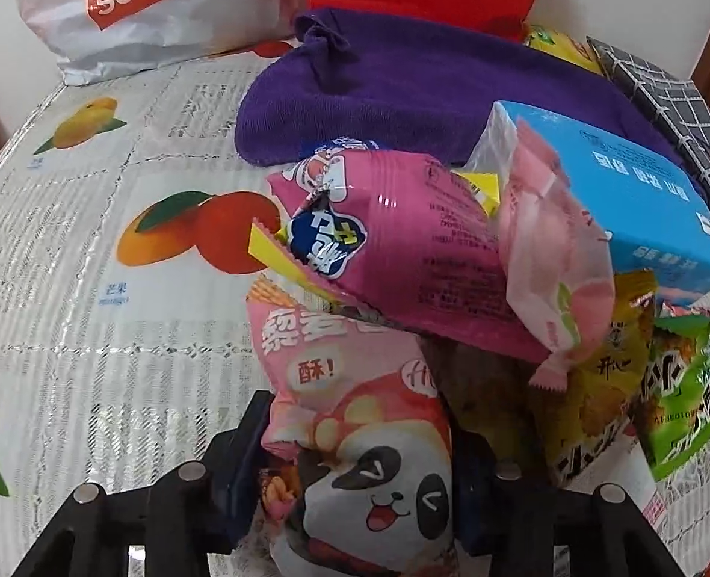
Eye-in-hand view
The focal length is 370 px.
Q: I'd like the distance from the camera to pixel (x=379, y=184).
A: 10.4 cm
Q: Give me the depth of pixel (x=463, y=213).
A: 10.0 cm
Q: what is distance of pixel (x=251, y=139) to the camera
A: 18.2 cm
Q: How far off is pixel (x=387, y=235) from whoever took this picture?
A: 10.1 cm
